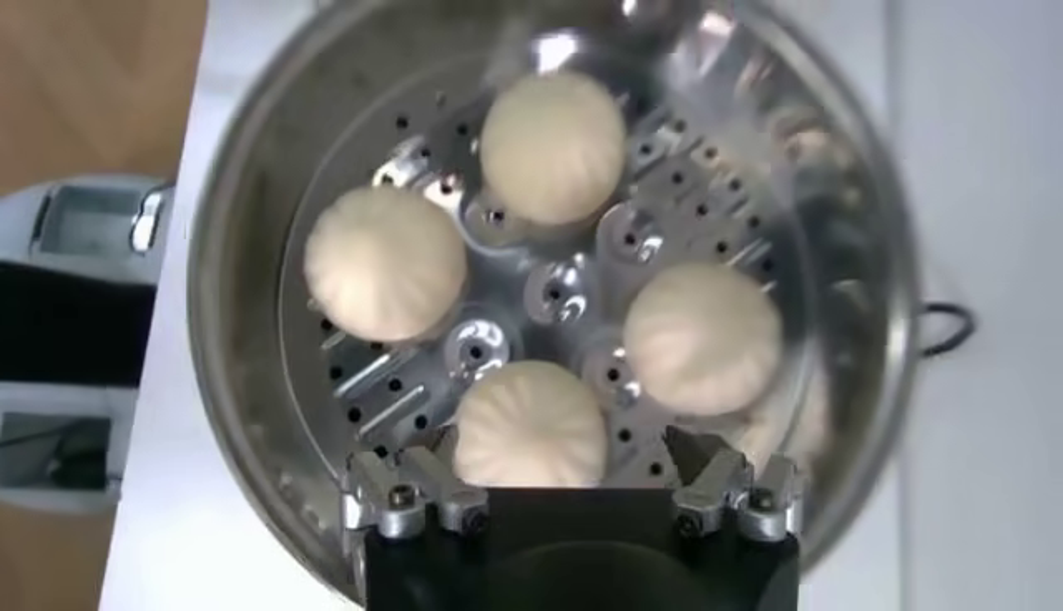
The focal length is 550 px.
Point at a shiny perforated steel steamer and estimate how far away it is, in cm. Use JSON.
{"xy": [758, 190], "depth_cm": 29.8}
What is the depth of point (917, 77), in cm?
46.8
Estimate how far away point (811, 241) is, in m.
0.284
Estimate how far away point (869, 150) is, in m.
0.232
